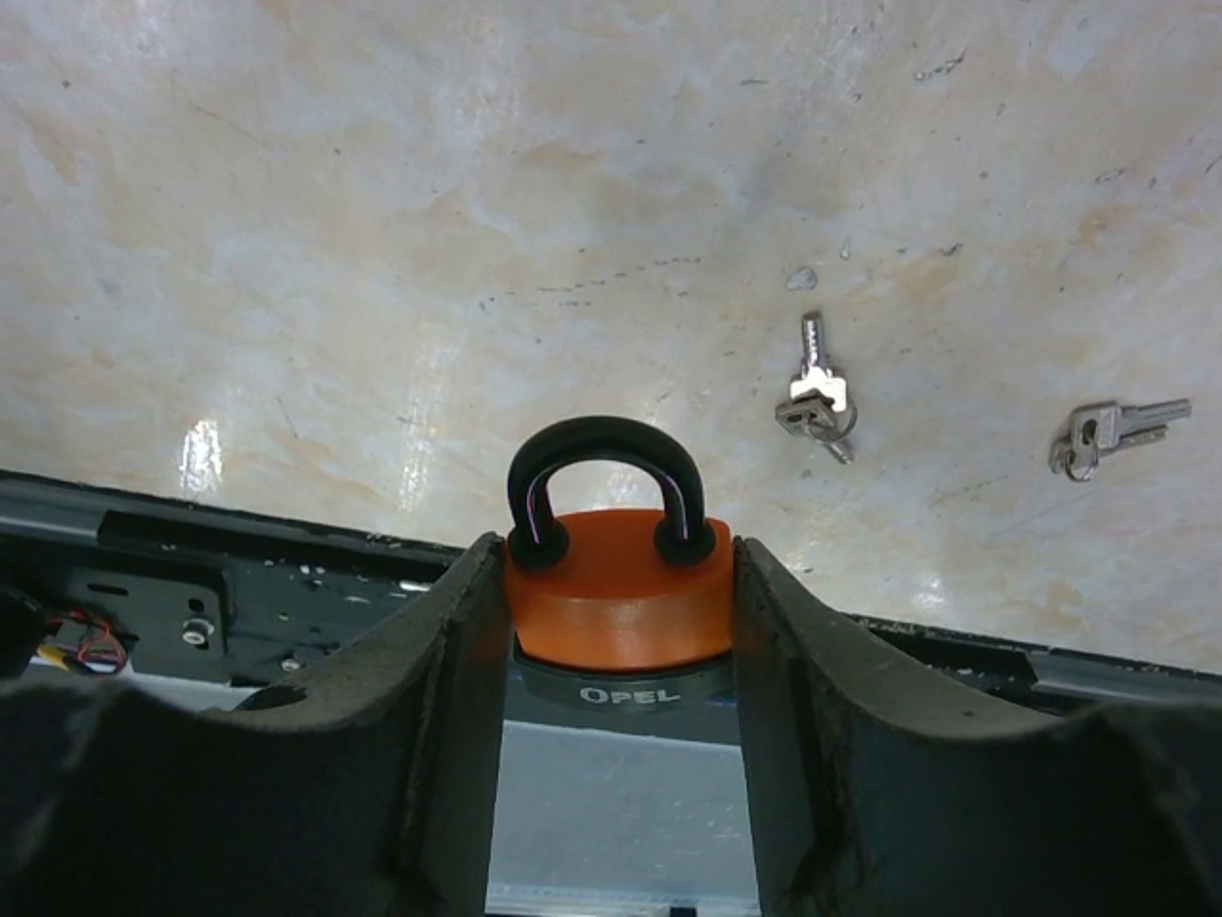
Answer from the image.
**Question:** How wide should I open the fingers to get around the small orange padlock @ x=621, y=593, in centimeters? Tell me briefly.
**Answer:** The small orange padlock @ x=621, y=593 is roughly 4.0 centimeters across.

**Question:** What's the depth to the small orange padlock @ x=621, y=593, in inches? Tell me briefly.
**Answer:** The small orange padlock @ x=621, y=593 is at a depth of 5.1 inches.

